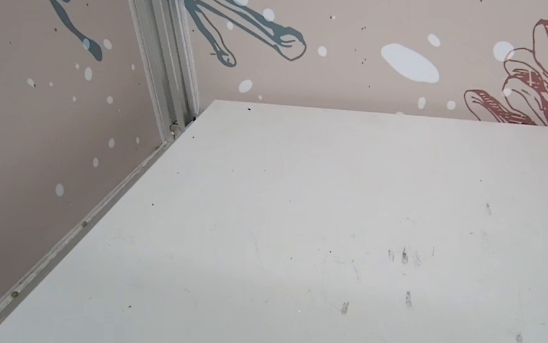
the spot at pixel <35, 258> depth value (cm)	38
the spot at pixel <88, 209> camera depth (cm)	44
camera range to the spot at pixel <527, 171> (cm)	36
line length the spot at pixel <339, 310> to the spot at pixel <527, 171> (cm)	22
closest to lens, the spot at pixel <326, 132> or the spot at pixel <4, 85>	spot at pixel <4, 85>
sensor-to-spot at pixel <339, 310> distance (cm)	25
